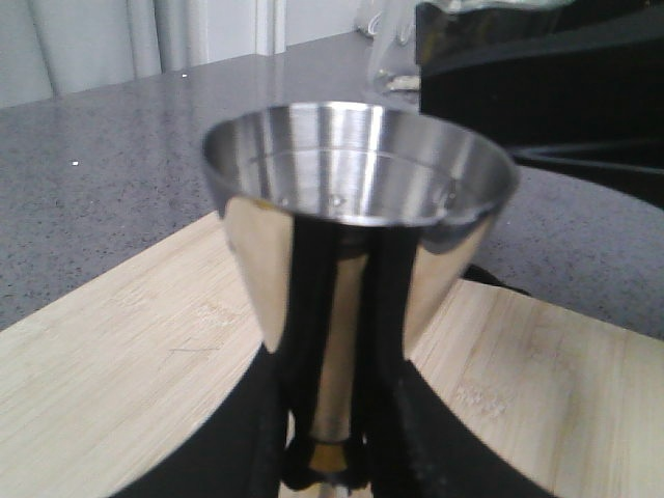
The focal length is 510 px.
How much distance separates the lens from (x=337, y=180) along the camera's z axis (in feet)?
0.354

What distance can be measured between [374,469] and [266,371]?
26 mm

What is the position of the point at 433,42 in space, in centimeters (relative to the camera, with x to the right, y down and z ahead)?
(2.7, -5.0, 13.8)

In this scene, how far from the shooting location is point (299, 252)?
0.203ft

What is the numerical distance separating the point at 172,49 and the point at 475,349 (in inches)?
24.20

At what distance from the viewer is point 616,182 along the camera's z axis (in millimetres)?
126

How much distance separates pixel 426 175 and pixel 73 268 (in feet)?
0.840

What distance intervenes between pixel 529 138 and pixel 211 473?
10.4 cm

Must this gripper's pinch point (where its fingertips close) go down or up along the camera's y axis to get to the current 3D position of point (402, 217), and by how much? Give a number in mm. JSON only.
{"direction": "up", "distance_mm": 35}

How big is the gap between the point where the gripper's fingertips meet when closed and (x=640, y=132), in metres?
0.091

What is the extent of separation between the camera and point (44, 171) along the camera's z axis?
1.314ft

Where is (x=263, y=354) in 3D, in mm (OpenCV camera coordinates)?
(-12, 22, 90)

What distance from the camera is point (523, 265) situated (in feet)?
1.099

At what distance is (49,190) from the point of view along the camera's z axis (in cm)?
37.4

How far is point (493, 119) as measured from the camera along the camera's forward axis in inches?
5.01

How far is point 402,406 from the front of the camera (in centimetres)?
8.2

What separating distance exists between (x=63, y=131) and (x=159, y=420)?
0.377 meters

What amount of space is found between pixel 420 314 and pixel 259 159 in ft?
0.146

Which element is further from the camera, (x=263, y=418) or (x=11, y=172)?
(x=11, y=172)

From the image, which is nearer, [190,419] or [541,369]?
[190,419]

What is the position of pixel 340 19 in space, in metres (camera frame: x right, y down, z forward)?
(0.016, -0.411, 1.011)

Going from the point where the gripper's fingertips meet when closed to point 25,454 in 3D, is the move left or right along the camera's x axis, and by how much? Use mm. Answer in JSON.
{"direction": "left", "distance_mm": 103}

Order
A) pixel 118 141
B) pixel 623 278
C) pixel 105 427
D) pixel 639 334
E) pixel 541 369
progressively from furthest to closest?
pixel 118 141, pixel 623 278, pixel 639 334, pixel 541 369, pixel 105 427

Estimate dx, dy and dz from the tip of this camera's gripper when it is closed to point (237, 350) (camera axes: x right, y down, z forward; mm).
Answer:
(-41, 20, 107)

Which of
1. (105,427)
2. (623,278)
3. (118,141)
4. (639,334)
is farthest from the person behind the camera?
(118,141)

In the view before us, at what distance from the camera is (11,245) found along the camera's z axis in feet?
1.019

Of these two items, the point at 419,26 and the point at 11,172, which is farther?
the point at 11,172
